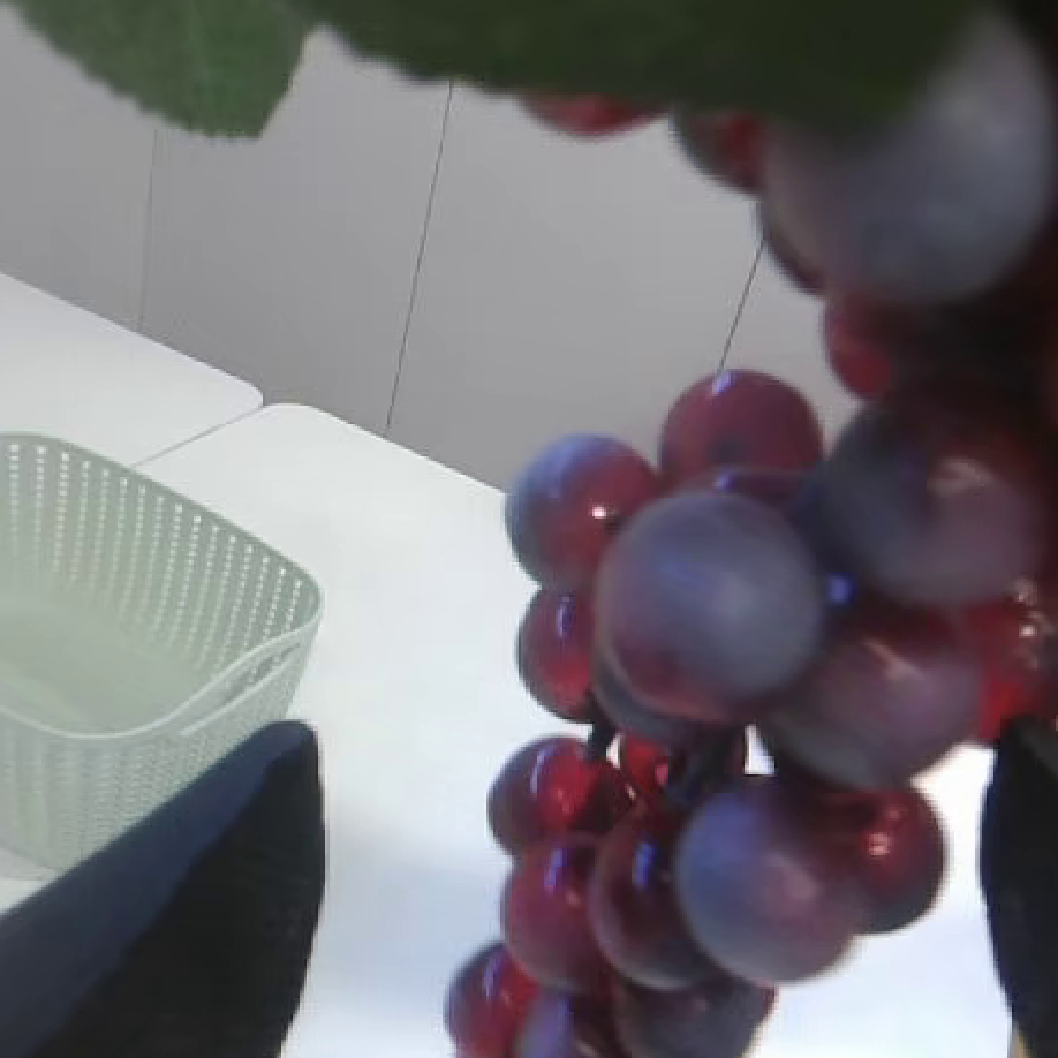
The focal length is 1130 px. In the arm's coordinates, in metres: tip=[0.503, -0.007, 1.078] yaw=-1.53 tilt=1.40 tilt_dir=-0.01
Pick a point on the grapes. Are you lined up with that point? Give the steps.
Grapes: pixel (771, 651)
Going straight down, the gripper lands at: (654, 796)
Offset right in the image ~ 0.000 m
Offset up in the image ~ -0.014 m, ignoring height (the point only appears above the landing spot because of the viewpoint)
Image right, in the arm's axes = (cos(yaw), sin(yaw)) = (cos(-1.53), sin(-1.53)) = (0.041, -0.999)
Image up, in the arm's axes = (-sin(yaw), cos(yaw)) = (0.999, 0.041)
Move = offset right * image right + offset up * image up = 0.000 * (0.041, -0.999) + (-0.014) * (0.999, 0.041) = (-0.014, -0.001) m
New position = tip + move = (0.503, -0.007) + (-0.014, -0.001) = (0.489, -0.008) m
Length of the move = sqrt((-0.014)**2 + (-0.001)**2) = 0.014 m
Lined up (within 0.02 m)? 0.014 < 0.02, so yes
